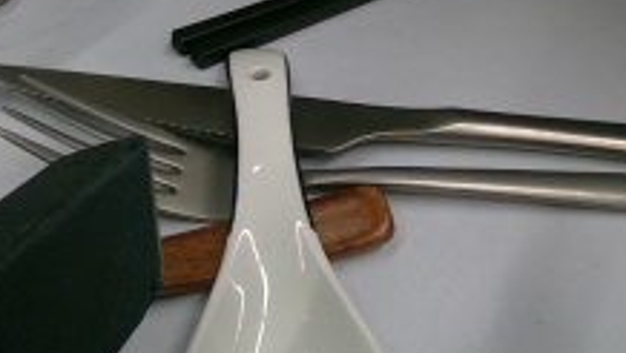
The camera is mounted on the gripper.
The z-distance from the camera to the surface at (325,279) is 136 mm.
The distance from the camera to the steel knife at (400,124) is 169 mm.
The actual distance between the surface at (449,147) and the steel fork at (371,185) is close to 28 mm.
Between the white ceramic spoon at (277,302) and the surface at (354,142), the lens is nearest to the white ceramic spoon at (277,302).
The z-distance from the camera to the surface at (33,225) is 67 mm.
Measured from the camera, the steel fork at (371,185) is 159 mm away.
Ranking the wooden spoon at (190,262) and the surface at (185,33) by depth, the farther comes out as the surface at (185,33).
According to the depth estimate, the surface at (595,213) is 160 mm from the camera.
